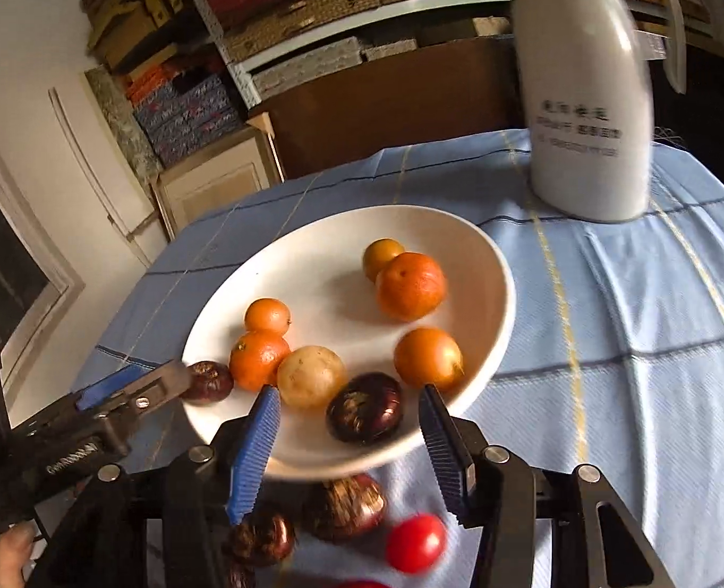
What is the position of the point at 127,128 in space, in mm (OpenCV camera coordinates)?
(-1081, -796, 1088)

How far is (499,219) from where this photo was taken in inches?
11.51

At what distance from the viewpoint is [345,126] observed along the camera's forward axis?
100.3 cm

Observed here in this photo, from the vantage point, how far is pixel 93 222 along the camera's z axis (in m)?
0.99

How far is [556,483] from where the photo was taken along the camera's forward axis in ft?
0.22

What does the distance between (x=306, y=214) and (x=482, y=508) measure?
0.43m

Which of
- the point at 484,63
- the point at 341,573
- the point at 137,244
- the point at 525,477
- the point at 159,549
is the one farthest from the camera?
the point at 137,244

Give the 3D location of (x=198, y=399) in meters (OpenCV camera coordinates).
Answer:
(-0.111, 0.071, 0.194)

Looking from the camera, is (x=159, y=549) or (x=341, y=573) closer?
(x=341, y=573)

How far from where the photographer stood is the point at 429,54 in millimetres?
799

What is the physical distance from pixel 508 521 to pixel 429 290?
166mm

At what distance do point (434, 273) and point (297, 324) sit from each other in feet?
0.41

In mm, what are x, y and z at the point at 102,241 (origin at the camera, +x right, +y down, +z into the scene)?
(-1082, -236, 1040)

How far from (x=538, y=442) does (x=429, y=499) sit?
2.63 inches

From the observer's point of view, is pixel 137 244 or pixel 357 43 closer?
pixel 357 43

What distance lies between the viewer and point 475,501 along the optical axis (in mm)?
65

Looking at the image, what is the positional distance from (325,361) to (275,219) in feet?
1.09

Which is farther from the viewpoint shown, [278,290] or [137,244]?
[137,244]

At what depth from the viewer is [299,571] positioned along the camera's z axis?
13.1 centimetres

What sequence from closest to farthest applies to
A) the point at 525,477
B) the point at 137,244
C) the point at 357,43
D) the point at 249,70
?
the point at 525,477
the point at 357,43
the point at 249,70
the point at 137,244

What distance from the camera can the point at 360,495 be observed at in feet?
0.45

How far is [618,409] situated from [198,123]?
60.55 inches

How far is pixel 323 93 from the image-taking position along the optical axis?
0.94m
